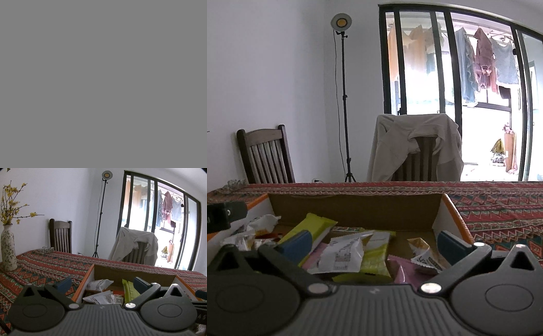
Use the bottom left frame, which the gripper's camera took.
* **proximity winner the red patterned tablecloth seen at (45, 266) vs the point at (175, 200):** The red patterned tablecloth seen at (45, 266).
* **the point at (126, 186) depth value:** 1.71 metres.
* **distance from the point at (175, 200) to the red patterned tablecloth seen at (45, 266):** 3.55 metres.
